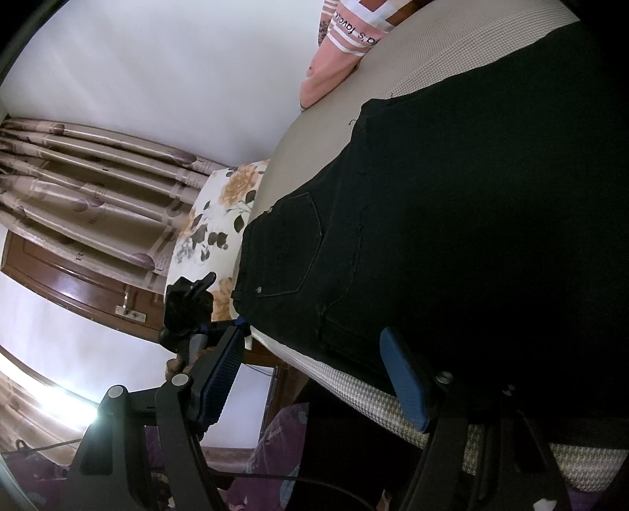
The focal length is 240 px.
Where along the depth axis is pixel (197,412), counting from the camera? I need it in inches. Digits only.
2.4
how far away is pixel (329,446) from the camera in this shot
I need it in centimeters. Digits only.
19.4
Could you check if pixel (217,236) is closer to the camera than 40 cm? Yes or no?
no
